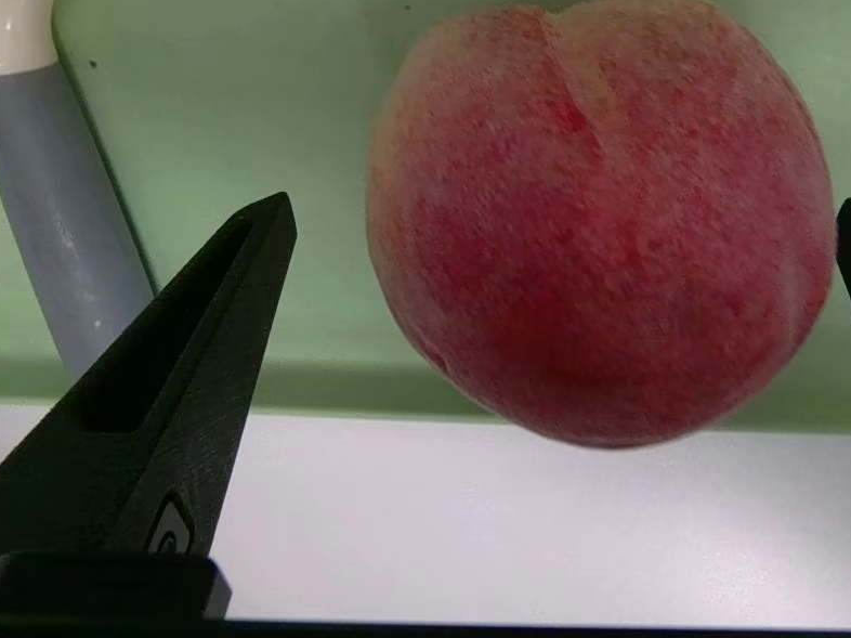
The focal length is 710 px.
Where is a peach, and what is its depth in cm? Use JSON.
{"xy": [603, 230], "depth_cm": 7.5}
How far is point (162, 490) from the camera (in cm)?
7.2
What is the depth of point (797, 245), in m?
0.084
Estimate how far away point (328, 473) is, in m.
0.210
